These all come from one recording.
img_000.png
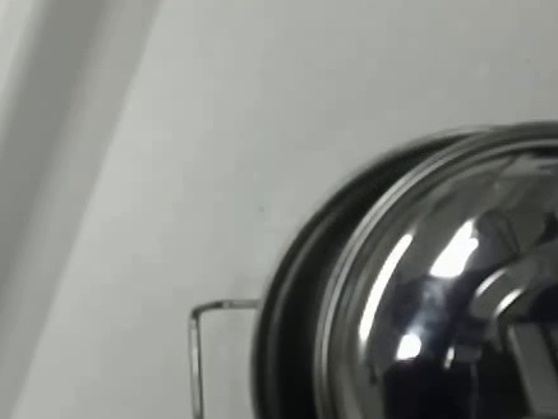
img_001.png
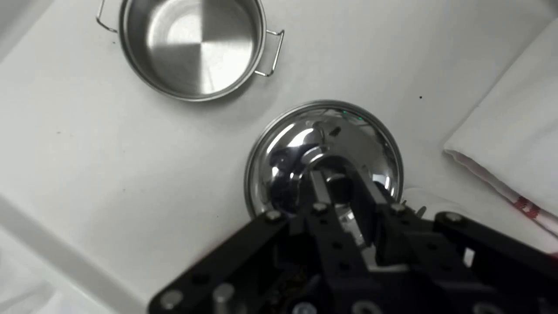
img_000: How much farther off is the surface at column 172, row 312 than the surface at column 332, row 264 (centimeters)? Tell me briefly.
It's 4.3 cm farther away.
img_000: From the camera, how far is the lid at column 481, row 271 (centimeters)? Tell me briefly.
The lid at column 481, row 271 sits about 17.9 cm away.
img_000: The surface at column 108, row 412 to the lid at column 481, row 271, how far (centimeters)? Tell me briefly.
~10.8 cm
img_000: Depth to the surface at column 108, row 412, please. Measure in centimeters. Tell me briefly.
23.9 cm.
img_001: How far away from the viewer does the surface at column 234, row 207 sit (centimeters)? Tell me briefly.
Approximately 27.1 cm.
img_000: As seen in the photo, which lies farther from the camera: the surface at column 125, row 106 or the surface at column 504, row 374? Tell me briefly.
The more distant is the surface at column 125, row 106.
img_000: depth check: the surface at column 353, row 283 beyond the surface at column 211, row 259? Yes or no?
No
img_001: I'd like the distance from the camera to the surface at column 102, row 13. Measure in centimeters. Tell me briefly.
That's 25.4 cm.
